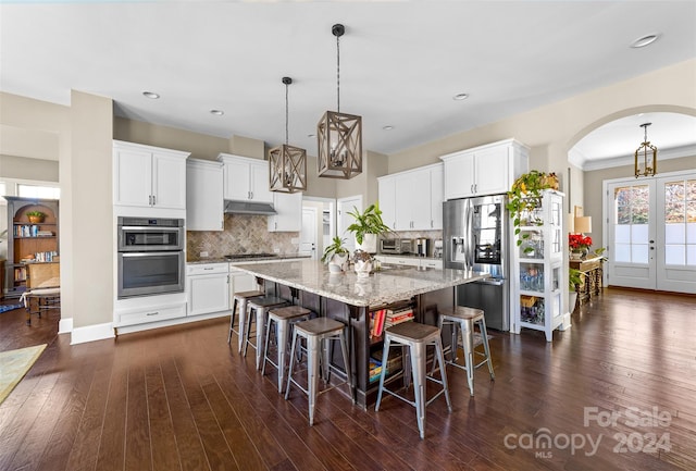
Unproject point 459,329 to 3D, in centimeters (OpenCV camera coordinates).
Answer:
(124, 104, 329)

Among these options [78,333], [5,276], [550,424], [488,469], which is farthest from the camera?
[5,276]

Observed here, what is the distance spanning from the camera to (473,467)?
62.2 inches

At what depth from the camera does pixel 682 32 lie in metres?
2.46

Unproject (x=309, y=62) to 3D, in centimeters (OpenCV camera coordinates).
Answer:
(-37, -168, 287)

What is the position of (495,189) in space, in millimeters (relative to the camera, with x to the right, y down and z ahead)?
(1925, -597, 3861)

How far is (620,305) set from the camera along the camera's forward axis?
200 inches

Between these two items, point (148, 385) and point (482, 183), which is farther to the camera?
point (482, 183)

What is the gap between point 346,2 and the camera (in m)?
2.15

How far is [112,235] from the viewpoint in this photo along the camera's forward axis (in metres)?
3.67

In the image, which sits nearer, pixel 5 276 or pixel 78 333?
pixel 78 333

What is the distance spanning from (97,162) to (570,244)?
287 inches

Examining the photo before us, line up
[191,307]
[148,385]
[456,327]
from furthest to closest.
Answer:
[191,307] → [456,327] → [148,385]

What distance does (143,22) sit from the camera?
7.63 feet

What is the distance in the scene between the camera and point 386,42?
2596 mm

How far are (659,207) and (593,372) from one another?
573 centimetres

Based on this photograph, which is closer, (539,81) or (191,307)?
(539,81)

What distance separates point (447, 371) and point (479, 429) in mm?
780

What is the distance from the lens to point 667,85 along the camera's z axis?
9.78 feet

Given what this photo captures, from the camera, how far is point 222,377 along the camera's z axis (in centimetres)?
258

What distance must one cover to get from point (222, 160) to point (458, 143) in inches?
151

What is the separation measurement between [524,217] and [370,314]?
8.92 ft

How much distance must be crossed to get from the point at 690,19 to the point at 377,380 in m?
3.70
